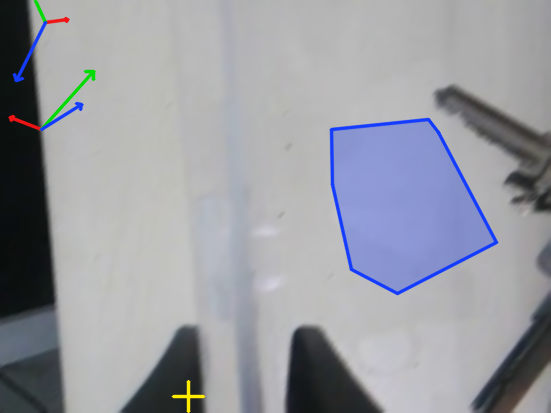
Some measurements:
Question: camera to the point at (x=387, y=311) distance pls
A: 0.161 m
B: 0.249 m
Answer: B

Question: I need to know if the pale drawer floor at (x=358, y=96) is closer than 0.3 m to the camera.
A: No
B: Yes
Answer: B

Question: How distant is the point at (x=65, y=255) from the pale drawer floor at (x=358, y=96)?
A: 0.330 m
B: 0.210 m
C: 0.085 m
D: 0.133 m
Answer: D

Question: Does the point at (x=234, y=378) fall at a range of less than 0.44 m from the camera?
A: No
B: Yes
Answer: B

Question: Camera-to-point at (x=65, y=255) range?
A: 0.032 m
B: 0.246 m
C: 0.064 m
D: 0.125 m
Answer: B

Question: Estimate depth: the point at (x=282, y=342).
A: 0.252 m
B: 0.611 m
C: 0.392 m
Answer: A

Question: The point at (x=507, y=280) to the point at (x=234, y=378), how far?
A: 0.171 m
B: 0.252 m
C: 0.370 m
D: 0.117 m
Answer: D

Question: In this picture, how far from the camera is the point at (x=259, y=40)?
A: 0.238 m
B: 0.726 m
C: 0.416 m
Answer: A

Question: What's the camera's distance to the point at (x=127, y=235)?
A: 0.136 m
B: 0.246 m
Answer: B

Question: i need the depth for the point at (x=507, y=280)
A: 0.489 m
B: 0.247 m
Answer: B

